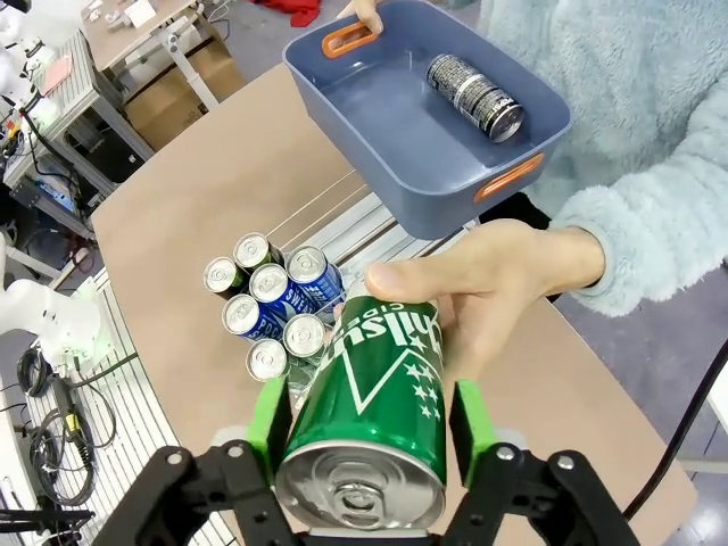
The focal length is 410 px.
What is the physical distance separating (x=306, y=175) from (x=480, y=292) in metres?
0.573

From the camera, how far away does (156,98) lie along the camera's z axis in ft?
5.573

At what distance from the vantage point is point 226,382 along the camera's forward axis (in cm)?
62.1

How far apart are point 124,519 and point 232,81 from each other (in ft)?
6.904

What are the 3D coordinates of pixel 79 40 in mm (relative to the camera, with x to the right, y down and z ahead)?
(-1555, -1330, 1572)

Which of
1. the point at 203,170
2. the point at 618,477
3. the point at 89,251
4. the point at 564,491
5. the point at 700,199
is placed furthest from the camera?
the point at 89,251

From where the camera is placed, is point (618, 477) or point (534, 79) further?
point (618, 477)

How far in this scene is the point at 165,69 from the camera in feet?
5.667

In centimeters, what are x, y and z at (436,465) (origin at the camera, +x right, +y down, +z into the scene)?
(1.9, 4.6, 9.6)

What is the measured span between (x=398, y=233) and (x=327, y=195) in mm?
152

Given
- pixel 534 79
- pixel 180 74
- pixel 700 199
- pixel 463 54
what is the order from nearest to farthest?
pixel 700 199
pixel 534 79
pixel 463 54
pixel 180 74

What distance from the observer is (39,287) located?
69.4 cm

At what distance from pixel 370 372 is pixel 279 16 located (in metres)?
2.889

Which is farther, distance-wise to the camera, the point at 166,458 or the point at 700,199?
the point at 700,199

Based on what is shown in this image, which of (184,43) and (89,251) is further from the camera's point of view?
(89,251)

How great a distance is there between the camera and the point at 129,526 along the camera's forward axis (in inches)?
2.68

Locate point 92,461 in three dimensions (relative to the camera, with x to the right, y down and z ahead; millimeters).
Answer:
(-631, 419, 748)

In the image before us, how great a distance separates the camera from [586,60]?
1.201 ft

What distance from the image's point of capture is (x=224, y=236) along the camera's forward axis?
0.715 meters

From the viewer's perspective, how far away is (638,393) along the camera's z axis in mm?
1272

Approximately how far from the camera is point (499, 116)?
14.86 inches

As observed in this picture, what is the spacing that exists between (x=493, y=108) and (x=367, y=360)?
0.351 meters

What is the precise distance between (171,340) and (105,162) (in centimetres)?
174.1
